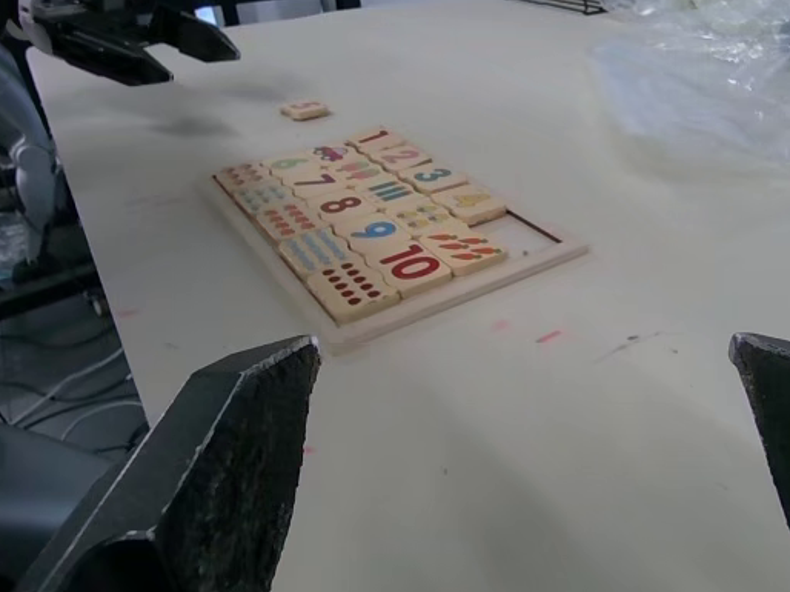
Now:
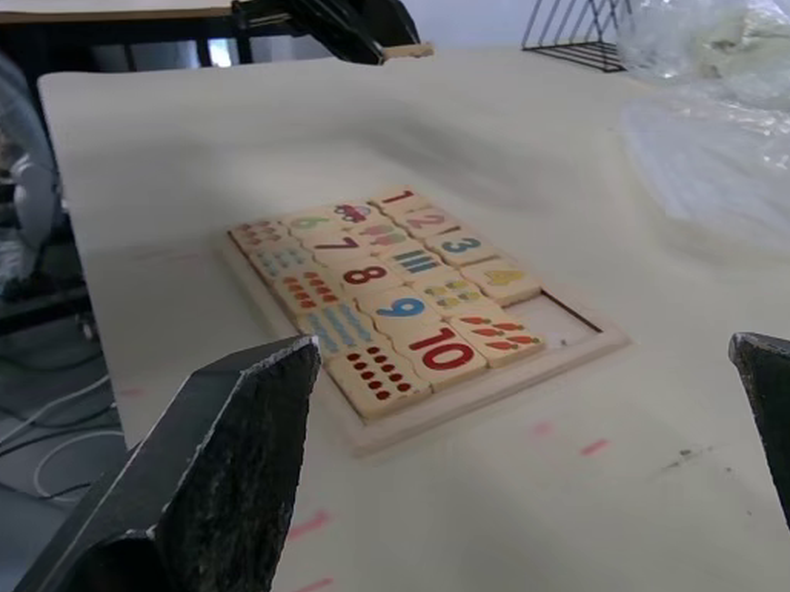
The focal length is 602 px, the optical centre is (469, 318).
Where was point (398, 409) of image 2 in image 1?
[369, 313]
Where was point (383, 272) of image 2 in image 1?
[358, 202]
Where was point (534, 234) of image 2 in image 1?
[503, 163]
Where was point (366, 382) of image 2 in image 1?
[339, 291]
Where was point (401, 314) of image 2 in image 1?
[374, 235]
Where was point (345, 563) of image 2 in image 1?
[319, 433]
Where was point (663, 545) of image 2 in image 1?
[602, 407]
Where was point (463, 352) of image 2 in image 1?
[429, 264]
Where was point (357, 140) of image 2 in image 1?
[336, 90]
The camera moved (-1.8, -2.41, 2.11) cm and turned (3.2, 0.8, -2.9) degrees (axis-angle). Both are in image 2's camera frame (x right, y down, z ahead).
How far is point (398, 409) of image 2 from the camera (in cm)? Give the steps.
Match in image 1: (369, 313)
Lens distortion: small
With the camera's turn undone = (369, 313) rotated by (-3.2, -0.8, 2.9) degrees = (360, 341)
Disparity in y = 341 − 409 = -68 px
Pixels from centre = 341 − 318 = 23 px
Depth = (focal length × move down − pixels from centre × move ahead) ÷ disparity = (602 × (-2.41) − 23 × 2.11) ÷ (-68) = (-1450.82 − 48.53) ÷ (-68) = -1499.35 ÷ (-68) = 22.0 cm
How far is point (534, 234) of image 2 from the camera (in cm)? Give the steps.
Match in image 1: (503, 163)
Lens distortion: small
With the camera's turn undone = (503, 163) rotated by (-3.2, -0.8, 2.9) degrees = (501, 200)
Disparity in y = 200 − 234 = -34 px
Pixels from centre = 200 − 318 = -118 px
Depth = (focal length × move down − pixels from centre × move ahead) ÷ disparity = (602 × (-2.41) − (-118) × 2.11) ÷ (-34) = (-1450.82 − (-248.98)) ÷ (-34) = -1201.84 ÷ (-34) = 35.3 cm
